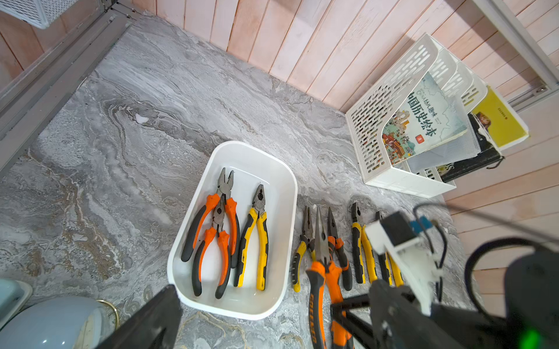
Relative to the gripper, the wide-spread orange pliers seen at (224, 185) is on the left.
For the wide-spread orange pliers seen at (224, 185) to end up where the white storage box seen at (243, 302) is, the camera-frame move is 45 mm right, 169 mm down and 56 mm back.
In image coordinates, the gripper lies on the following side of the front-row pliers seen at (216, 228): right.
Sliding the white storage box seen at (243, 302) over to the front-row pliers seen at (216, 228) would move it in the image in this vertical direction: up.
